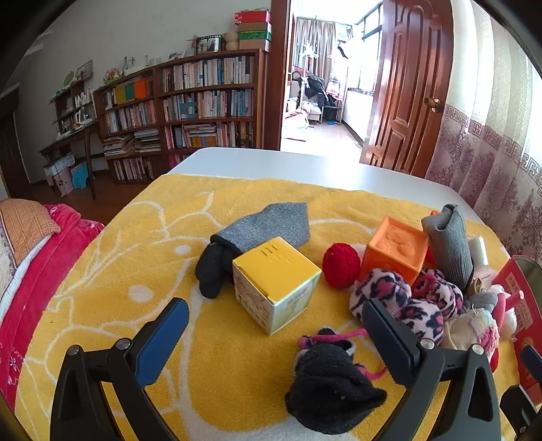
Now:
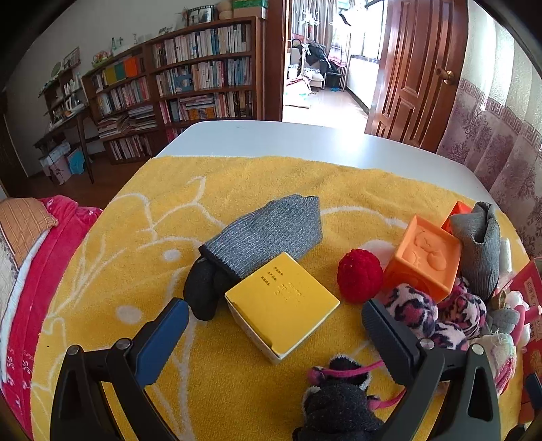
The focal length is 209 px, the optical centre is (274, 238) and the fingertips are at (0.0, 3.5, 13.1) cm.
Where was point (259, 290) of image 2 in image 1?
[258, 259]
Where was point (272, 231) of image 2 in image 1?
[269, 225]
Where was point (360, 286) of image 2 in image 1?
[340, 270]
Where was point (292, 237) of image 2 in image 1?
[285, 231]
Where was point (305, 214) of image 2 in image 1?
[296, 215]
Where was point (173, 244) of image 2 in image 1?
[184, 241]
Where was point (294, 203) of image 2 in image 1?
[287, 206]
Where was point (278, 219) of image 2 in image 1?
[275, 217]
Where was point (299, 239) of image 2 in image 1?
[291, 233]
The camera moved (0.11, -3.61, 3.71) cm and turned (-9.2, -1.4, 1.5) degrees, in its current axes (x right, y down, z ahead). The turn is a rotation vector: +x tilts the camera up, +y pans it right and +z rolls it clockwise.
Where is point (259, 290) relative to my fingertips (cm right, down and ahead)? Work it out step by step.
Match in image 1: (258, 259)
Lens distortion: small
Without the rotation = (258, 259) rotated by (9.2, 1.4, -1.5) degrees = (263, 226)
Shift in y = 226 - 290 = -64 px
Pixels from centre = 226 - 238 = -12 px
Depth = (focal length · move down - pixels from centre · move ahead) / shift = (209 · (-3.61) - (-12) · 3.71) / (-64) = (-754.49 - (-44.52)) / (-64) = -709.97 / (-64) = 11.1 cm
Right of the camera = (x - centre x) · depth / focal length = (259 - 274) · 11.1 / 209 = -0.8 cm
Down from the camera = (y - centre y) · depth / focal length = (290 - 238) · 11.1 / 209 = 2.8 cm
Offset = (right, down, depth) - fingertips = (-0.8, 2.8, 11.1) - (0.0, 3.5, 13.1) = (-0.8, -0.7, -2.0) cm
Between the fingers? maybe
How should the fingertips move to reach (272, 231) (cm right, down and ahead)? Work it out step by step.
Match in image 1: (269, 225)
Lens distortion: small
Without the rotation = (269, 225) rotated by (9.2, 1.4, -1.5) degrees = (273, 191)
Shift in y = 191 - 231 = -40 px
Pixels from centre = 191 - 238 = -47 px
Depth = (focal length · move down - pixels from centre · move ahead) / shift = (209 · (-3.61) - (-47) · 3.71) / (-40) = (-754.49 - (-174.37)) / (-40) = -580.12 / (-40) = 14.5 cm
Right of the camera = (x - centre x) · depth / focal length = (272 - 274) · 14.5 / 209 = -0.1 cm
Down from the camera = (y - centre y) · depth / focal length = (231 - 238) · 14.5 / 209 = -0.5 cm
Offset = (right, down, depth) - fingertips = (-0.1, -0.5, 14.5) - (0.0, 3.5, 13.1) = (-0.1, -4.0, 1.4) cm
Between the fingers? no
